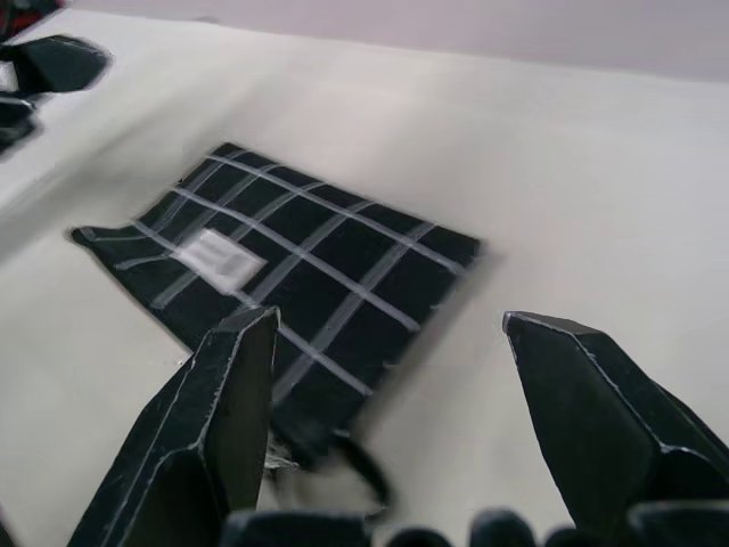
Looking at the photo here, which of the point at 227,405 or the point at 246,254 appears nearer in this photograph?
the point at 227,405

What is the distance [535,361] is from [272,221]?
0.219 meters

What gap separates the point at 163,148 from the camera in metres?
0.401

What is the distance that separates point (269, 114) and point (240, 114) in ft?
0.103

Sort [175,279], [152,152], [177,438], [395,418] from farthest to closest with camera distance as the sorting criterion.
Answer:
[152,152], [175,279], [395,418], [177,438]

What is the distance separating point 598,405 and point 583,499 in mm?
17

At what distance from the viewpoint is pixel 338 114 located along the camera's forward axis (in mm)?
366

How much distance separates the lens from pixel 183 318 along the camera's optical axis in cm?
25.2

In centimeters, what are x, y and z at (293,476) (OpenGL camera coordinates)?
(-2.8, -8.7, -19.2)

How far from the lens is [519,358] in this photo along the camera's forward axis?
0.320ft

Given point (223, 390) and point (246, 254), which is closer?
point (223, 390)

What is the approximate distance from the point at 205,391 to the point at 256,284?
0.191m

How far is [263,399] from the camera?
8.5 centimetres

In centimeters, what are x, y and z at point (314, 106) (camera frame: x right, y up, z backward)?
(-3.7, 14.2, -38.4)

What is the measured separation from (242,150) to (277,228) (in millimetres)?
113

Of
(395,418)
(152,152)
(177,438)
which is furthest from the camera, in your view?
(152,152)

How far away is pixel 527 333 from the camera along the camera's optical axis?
94mm

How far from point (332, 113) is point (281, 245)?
6.13 inches

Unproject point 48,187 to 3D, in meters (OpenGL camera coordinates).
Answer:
(-0.290, 0.080, -0.416)

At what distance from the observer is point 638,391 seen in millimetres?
65

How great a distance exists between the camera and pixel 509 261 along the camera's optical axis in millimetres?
234

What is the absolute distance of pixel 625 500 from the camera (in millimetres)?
63

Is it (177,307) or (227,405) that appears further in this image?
(177,307)
